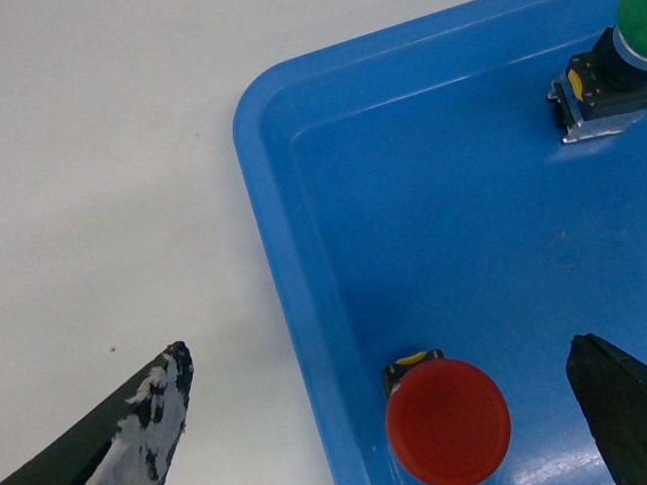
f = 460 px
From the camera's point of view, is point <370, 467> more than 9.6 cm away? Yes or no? yes
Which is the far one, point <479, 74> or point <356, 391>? point <479, 74>
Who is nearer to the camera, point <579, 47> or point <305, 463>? point <305, 463>
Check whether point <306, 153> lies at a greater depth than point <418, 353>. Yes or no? yes
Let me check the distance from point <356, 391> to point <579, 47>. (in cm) 21.4 cm
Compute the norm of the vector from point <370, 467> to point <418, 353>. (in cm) 5.5 cm
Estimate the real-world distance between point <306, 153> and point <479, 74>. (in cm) 10.2 cm
